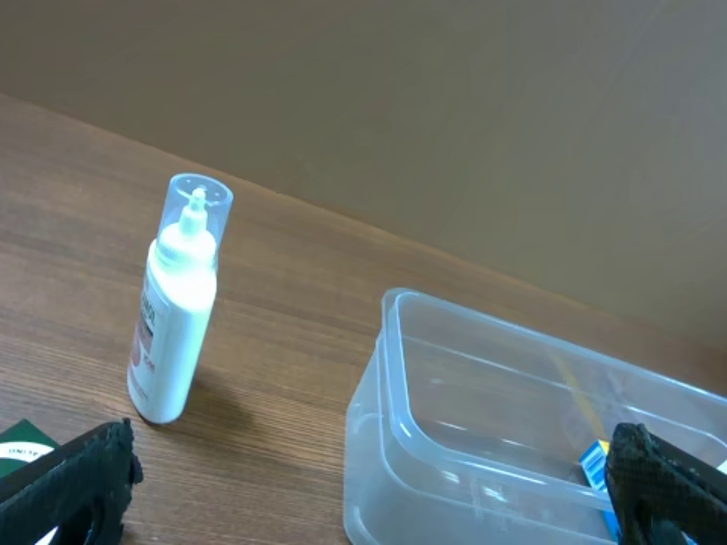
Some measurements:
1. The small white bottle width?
3.4 cm
